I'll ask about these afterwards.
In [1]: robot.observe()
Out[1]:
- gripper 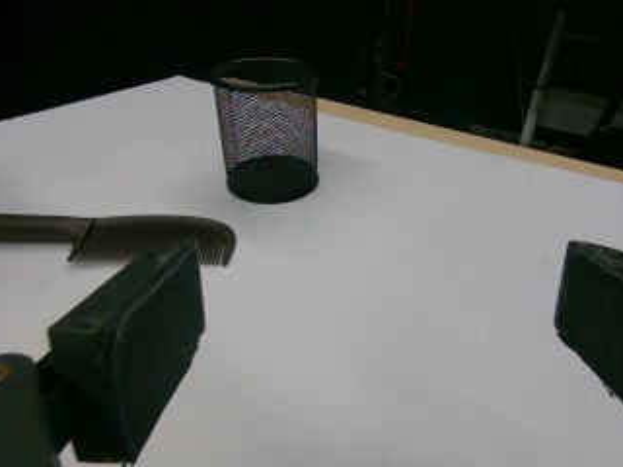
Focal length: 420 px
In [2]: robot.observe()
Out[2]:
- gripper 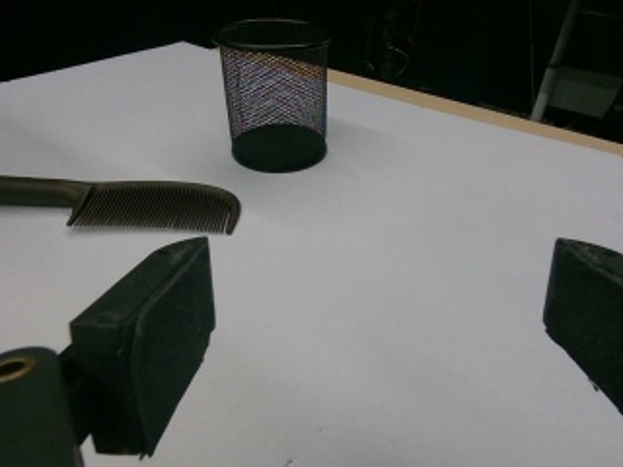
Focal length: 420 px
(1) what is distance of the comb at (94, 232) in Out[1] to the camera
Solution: 31.2 cm, roughly.
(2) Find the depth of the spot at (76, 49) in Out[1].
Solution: Depth: 112.2 cm.
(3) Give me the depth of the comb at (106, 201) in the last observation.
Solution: The comb at (106, 201) in the last observation sits about 29.9 cm away.
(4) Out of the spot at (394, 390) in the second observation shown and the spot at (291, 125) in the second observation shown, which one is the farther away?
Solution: Farther: the spot at (291, 125) in the second observation shown
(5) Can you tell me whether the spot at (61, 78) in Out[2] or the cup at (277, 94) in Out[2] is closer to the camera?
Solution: The cup at (277, 94) in Out[2], it seems.
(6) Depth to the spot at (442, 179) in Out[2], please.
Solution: Estimated at 33.7 cm.
